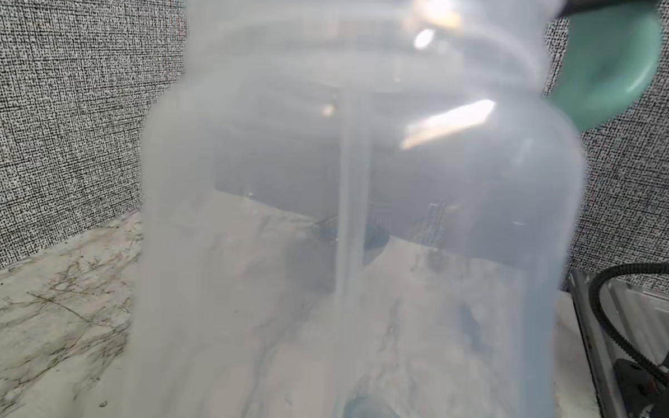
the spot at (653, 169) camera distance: 0.567 meters
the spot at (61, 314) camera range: 0.379 meters
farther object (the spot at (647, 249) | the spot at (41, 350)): the spot at (647, 249)
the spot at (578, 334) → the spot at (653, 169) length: 0.252 meters
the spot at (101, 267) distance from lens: 0.461 meters
